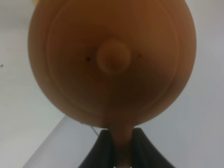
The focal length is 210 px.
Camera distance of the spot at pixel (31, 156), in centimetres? 53.1cm
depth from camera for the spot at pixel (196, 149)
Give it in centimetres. 43.2cm
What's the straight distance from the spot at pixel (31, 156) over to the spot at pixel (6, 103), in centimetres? 30.8cm
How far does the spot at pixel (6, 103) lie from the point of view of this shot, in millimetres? 273mm
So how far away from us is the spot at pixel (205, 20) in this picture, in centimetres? 35.8cm
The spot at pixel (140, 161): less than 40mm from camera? no
